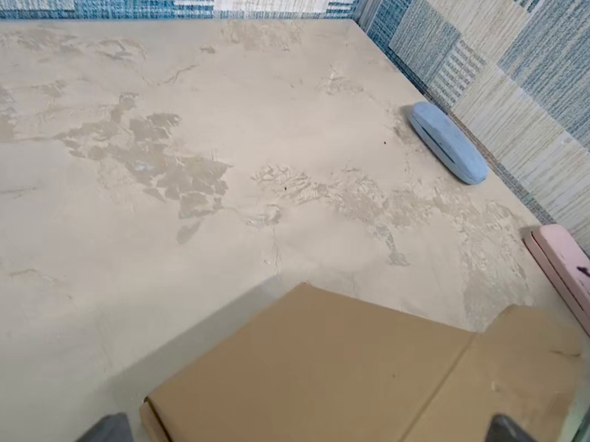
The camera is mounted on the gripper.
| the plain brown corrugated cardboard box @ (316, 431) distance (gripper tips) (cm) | 10.2 |
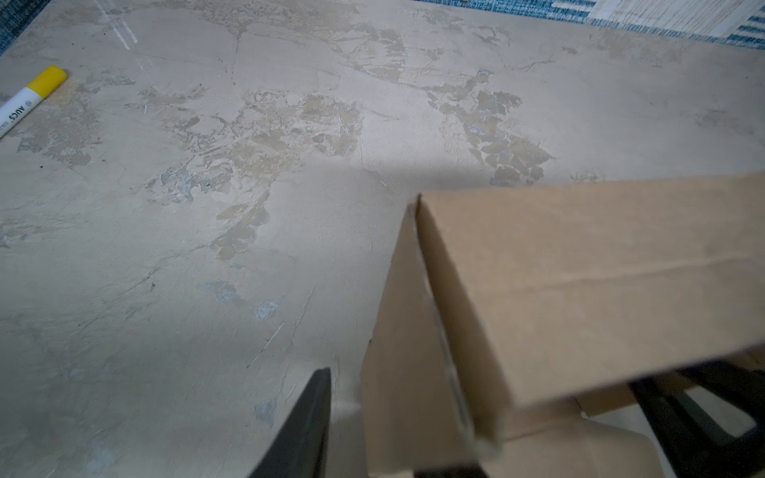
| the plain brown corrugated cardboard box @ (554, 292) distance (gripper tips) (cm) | 6.7 |
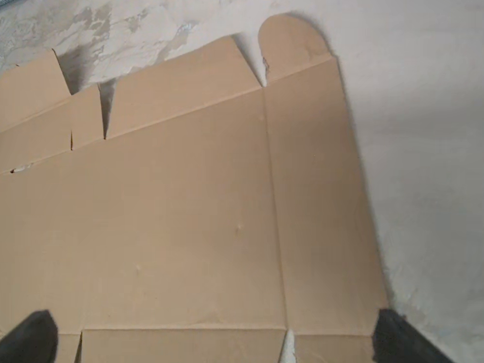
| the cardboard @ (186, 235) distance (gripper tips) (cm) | 13.1 |
